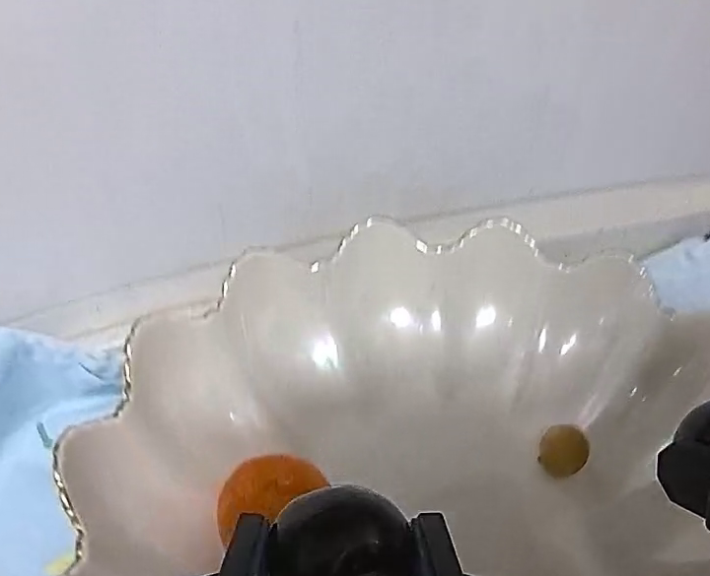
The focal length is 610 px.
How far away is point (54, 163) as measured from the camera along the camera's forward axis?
0.227 meters

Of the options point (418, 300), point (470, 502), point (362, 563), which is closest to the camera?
point (362, 563)

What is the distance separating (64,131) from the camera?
22.1 cm

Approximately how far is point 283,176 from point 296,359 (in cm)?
8.4

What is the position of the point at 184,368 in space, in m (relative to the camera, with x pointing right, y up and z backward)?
(-0.069, -0.032, -0.239)

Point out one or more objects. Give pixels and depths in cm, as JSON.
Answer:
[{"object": "dark round fruit", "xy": [341, 572], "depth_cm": 9.9}, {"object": "small orange fruit", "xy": [258, 483], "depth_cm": 20.4}, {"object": "small yellow-green fruit", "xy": [564, 450], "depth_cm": 23.8}, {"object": "white scalloped bowl", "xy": [445, 337], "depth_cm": 28.7}]

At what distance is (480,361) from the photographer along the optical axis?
0.283m

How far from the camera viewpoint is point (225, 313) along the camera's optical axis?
257 millimetres

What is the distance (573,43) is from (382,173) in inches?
4.95

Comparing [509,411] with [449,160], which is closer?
[509,411]

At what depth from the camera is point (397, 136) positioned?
28.5 centimetres

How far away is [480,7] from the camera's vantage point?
259 mm

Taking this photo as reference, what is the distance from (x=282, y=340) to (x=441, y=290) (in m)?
0.080

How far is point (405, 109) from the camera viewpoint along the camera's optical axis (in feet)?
0.913

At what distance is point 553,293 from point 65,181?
22.7cm

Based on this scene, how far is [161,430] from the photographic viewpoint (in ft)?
0.729

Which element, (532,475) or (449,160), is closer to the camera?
(532,475)

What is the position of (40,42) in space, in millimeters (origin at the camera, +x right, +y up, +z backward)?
(-118, 98, -197)
